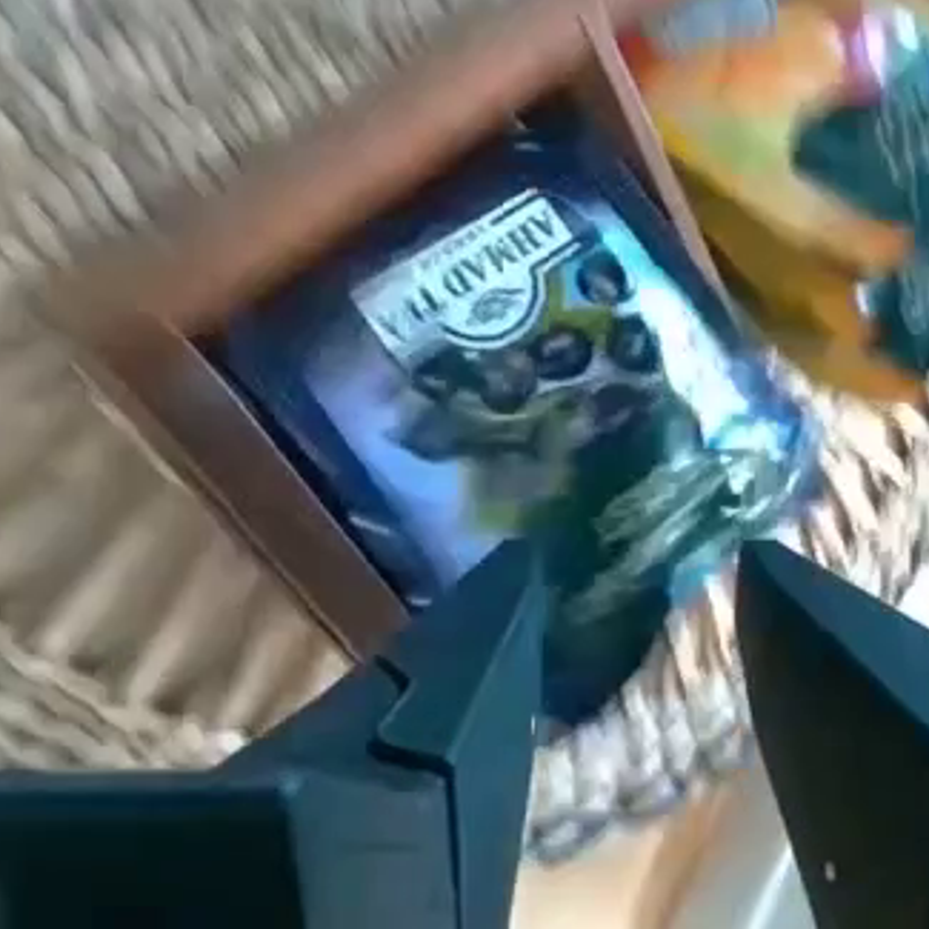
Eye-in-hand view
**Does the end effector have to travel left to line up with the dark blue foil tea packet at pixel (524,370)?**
yes

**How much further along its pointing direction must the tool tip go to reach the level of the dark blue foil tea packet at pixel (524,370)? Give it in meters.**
0.031m

